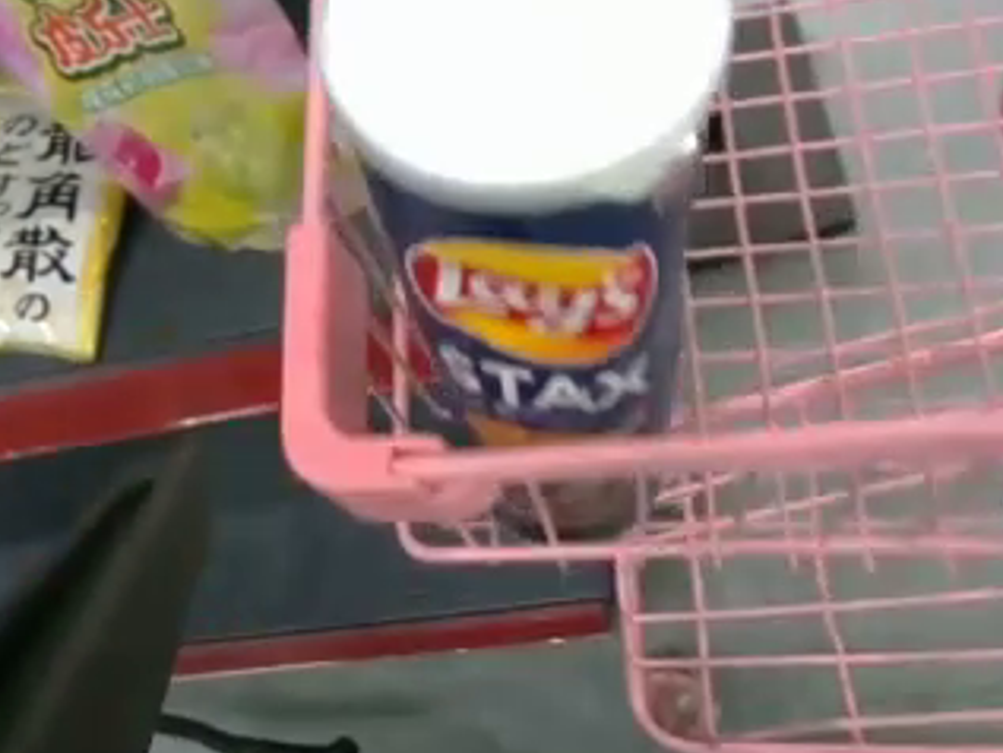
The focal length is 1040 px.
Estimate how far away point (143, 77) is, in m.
0.479
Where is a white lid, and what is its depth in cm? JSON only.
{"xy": [520, 52], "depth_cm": 16.4}
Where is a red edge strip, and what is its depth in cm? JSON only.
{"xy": [564, 621], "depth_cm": 89.0}
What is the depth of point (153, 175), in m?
0.524
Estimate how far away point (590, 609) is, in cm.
88.0
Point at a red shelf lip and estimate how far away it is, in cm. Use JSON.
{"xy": [112, 403], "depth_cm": 58.6}
